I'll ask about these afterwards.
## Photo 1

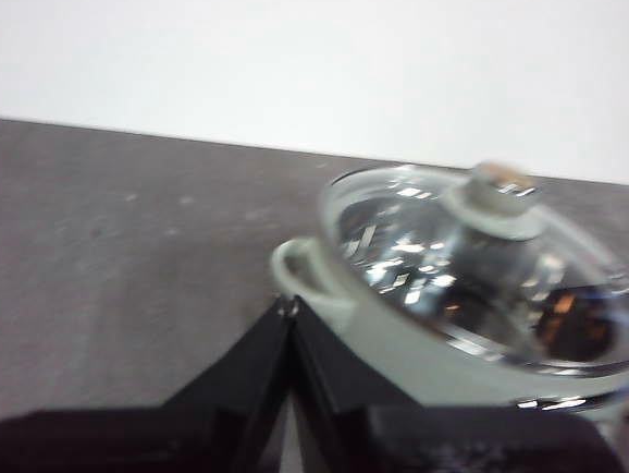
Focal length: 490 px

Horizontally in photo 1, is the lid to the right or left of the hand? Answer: right
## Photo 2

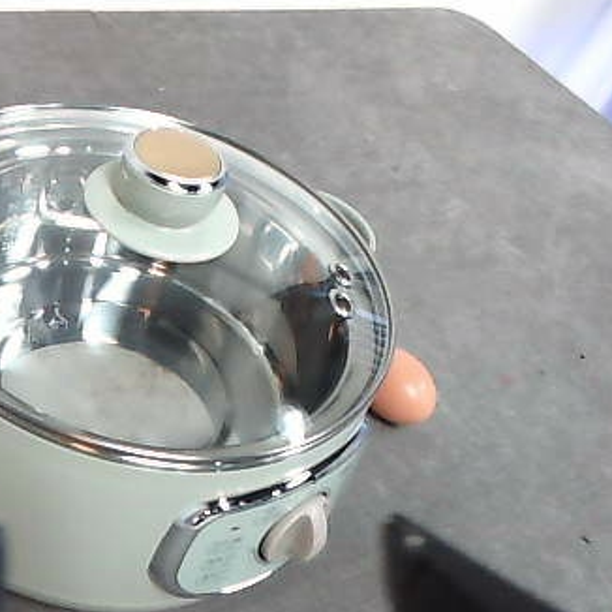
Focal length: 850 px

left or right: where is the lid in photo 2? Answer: left
